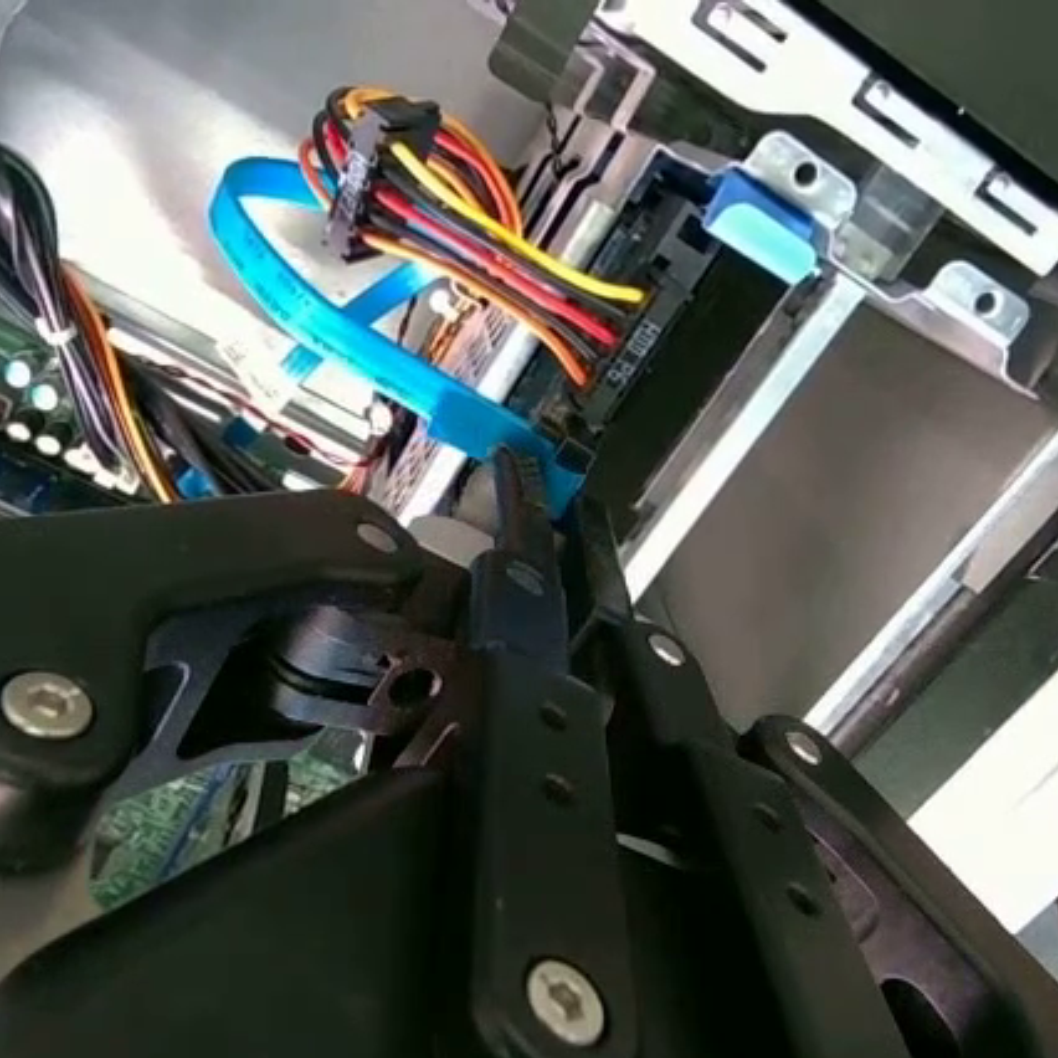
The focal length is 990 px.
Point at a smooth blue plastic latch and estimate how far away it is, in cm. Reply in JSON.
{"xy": [751, 217], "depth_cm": 13.9}
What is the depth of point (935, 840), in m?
0.42
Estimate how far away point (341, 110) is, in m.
0.16
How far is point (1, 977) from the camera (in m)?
0.06
